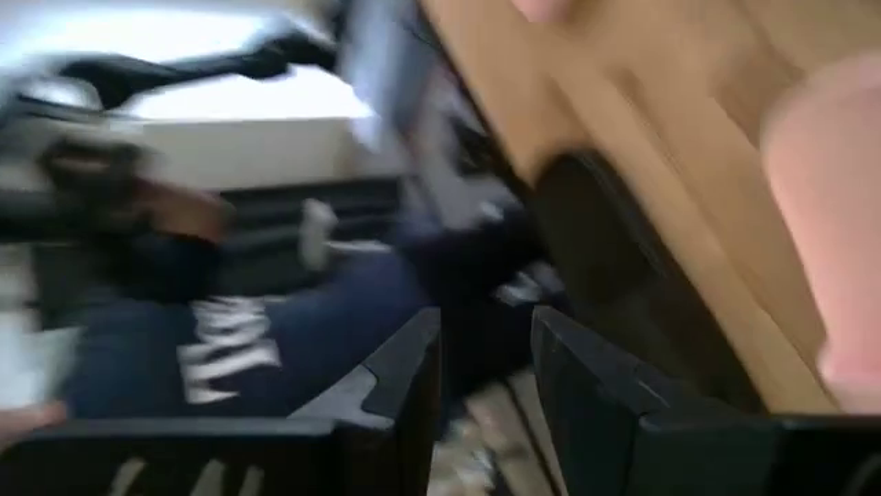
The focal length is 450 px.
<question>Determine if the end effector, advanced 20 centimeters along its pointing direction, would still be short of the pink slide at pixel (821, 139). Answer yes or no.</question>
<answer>No</answer>
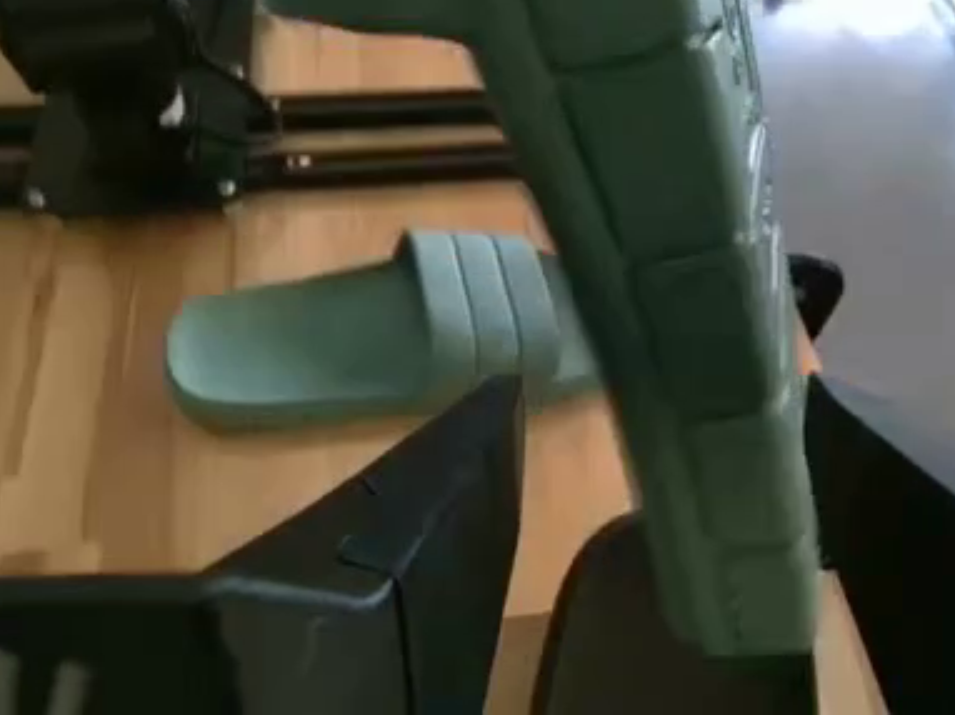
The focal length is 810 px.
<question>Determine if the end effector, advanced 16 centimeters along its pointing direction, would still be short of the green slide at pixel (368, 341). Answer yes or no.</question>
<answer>Yes</answer>
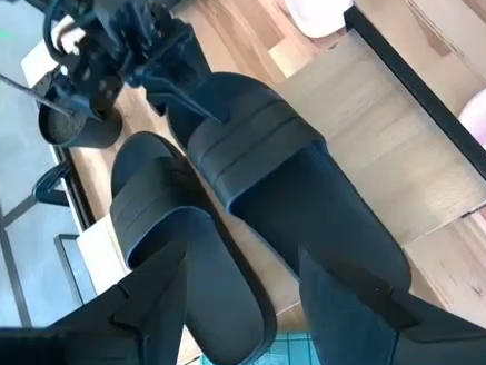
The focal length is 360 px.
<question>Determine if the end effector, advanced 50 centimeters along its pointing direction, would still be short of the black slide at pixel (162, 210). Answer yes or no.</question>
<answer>No</answer>
